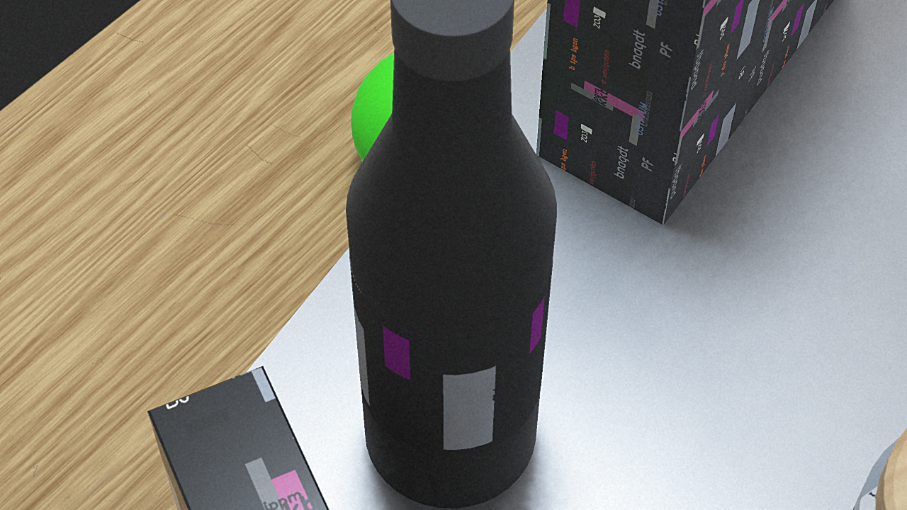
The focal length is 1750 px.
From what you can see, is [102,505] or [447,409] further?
[102,505]

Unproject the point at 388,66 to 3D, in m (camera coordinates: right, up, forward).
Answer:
(-0.023, 0.068, 0.636)

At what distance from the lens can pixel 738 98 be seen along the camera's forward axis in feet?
2.165

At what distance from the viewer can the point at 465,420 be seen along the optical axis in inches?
21.40

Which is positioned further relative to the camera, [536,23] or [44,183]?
[536,23]

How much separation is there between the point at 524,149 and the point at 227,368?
19.6 centimetres

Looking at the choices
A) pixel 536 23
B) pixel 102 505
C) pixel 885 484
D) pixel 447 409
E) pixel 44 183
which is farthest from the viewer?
pixel 536 23

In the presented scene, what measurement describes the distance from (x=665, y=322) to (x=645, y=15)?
0.398 feet

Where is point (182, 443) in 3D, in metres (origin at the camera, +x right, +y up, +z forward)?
(-0.078, -0.054, 0.508)

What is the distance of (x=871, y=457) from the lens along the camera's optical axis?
609 millimetres

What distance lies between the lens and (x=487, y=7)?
416 mm

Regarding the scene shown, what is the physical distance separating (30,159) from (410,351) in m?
0.233

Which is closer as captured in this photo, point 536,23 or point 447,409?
point 447,409

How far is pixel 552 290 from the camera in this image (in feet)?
2.116

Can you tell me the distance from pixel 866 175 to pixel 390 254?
10.38 inches

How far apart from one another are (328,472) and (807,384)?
0.173 metres

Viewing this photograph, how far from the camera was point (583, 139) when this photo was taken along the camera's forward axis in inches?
25.60

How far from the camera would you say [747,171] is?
2.212ft

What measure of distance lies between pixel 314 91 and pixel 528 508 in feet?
0.646

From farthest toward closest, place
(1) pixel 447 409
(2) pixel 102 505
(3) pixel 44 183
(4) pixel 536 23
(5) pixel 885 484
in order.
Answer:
(4) pixel 536 23
(3) pixel 44 183
(2) pixel 102 505
(1) pixel 447 409
(5) pixel 885 484

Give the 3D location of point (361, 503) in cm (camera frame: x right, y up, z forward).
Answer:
(-3.1, -8.5, 59.8)

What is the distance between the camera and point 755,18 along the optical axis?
0.620 meters

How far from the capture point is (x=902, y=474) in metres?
0.454
